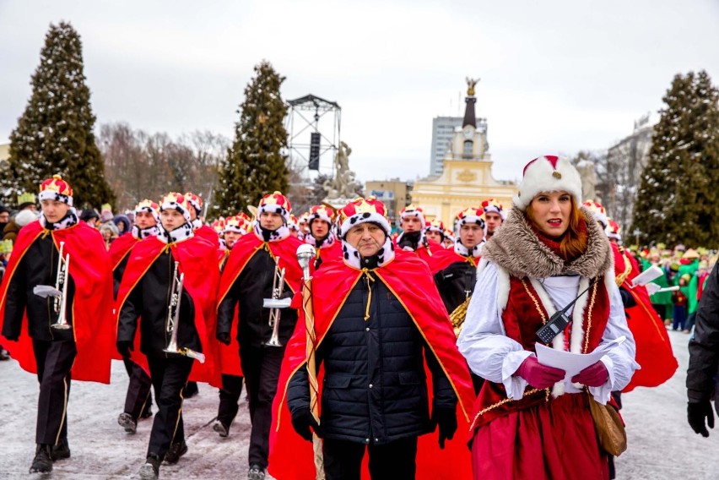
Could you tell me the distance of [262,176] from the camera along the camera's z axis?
3488 centimetres

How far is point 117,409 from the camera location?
8500mm

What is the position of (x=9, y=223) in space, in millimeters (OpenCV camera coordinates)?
(-6086, -286, 12836)

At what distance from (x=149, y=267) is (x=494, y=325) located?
4116 millimetres

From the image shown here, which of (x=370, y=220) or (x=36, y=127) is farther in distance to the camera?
(x=36, y=127)

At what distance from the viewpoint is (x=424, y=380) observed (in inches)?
172

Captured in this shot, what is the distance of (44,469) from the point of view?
5965 mm

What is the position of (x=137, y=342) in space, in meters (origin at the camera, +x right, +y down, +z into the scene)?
(-2.21, 1.02, 7.36)

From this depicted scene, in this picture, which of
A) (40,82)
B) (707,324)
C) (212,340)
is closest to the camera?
(707,324)

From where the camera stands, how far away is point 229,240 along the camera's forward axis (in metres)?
10.9

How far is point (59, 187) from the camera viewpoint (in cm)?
668

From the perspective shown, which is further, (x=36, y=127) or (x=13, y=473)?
(x=36, y=127)

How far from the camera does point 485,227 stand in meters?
8.28

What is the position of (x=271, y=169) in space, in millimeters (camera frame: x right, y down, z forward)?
(-4191, -3349, 35062)

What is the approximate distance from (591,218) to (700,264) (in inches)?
675

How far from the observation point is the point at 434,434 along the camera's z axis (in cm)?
506

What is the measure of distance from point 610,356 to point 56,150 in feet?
99.6

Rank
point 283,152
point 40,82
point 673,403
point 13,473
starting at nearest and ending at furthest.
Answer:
point 13,473, point 673,403, point 40,82, point 283,152

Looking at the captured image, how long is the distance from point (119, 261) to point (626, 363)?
654 centimetres

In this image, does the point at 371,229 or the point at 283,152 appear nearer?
the point at 371,229

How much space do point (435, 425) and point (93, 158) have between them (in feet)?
99.5

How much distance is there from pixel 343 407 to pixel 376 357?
333mm

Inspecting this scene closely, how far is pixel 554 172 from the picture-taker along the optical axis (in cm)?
345
